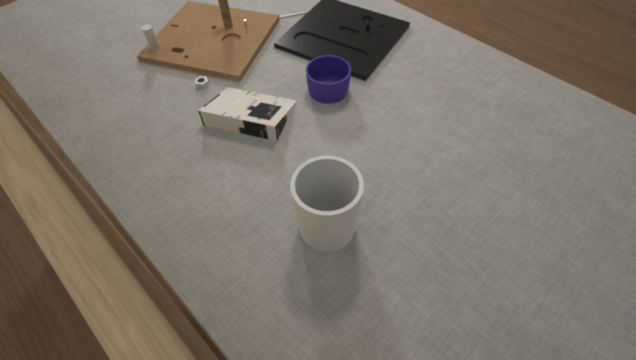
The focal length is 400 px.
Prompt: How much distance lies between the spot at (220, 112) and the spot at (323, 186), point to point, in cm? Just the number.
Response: 21.0

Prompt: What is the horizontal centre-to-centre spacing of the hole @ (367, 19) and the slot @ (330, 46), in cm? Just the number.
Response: 10.8

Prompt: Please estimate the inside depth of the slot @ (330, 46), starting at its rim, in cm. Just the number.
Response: 0.3

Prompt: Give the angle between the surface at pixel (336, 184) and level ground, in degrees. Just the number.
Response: 87

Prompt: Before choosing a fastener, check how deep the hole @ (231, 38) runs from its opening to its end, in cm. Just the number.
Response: 0.5

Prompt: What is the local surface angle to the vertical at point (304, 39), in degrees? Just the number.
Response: 89

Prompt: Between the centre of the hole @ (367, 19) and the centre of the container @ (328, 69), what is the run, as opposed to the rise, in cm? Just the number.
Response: 20.0

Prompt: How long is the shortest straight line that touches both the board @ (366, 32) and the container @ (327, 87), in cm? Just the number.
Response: 1.7

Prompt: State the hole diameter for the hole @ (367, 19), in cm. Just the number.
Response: 2.2

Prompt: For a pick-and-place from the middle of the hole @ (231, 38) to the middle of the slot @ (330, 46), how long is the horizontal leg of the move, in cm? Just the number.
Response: 17.8

